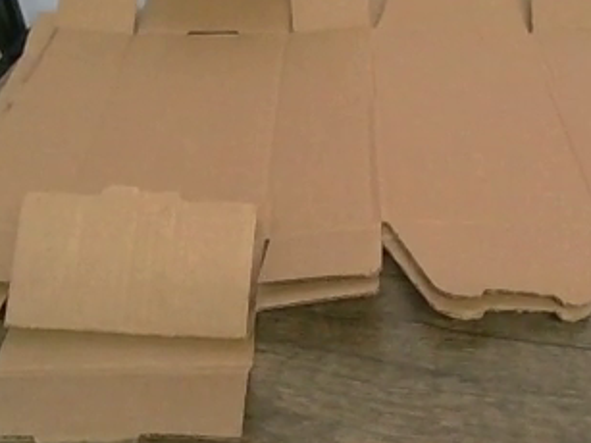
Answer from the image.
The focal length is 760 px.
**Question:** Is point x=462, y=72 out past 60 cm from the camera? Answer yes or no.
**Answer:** No

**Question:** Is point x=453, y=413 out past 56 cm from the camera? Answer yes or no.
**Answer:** No

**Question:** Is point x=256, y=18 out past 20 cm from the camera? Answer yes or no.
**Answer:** Yes

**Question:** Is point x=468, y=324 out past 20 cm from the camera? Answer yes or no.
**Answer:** Yes

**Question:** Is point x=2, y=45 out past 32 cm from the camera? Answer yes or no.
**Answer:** Yes

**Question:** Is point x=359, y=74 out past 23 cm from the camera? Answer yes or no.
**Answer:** Yes

